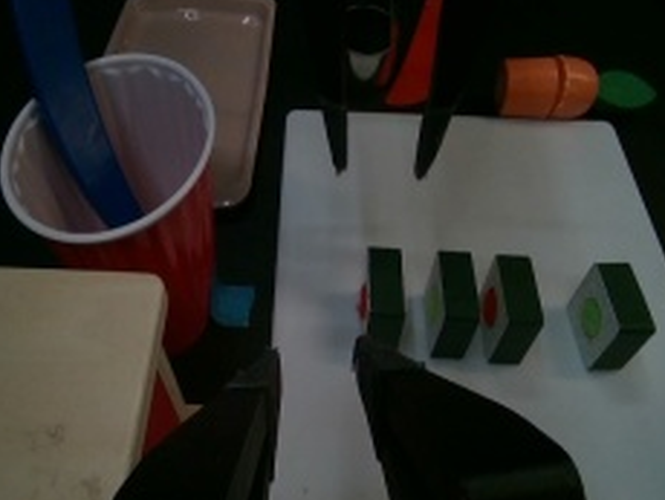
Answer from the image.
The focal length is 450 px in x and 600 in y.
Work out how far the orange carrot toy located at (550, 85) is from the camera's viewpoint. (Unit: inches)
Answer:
Around 12.7in
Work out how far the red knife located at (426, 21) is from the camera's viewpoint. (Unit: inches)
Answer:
Around 15.5in
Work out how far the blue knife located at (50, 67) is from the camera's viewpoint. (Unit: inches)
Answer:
Around 7.8in
